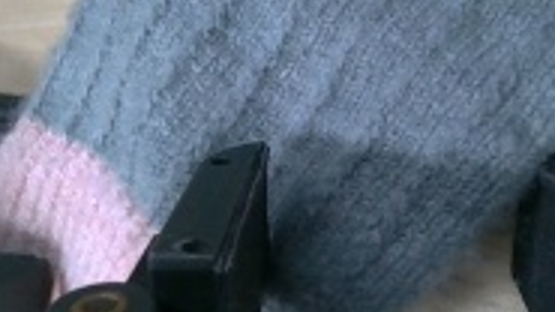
[request] camera to the point at (241, 229) distance pls
Measure in cm. Say it as you would aloud.
[reply] Eight centimetres.
[request] In terms of distance to the camera, which is greater: the point at (37, 205) or the point at (397, 244)?
[reply] The point at (37, 205).
[request] At what distance from the camera does the point at (202, 25) appear? Measure in cm. Say it as you would aloud.
[reply] Twelve centimetres.
[request] From the camera, how far is the point at (268, 130)? Measure in cm. Say it as you would aloud.
[reply] Eleven centimetres.
[request] From where this photo was taken, how far away is the point at (541, 130)? Measure in cm. Say it as you would aloud.
[reply] Nine centimetres.
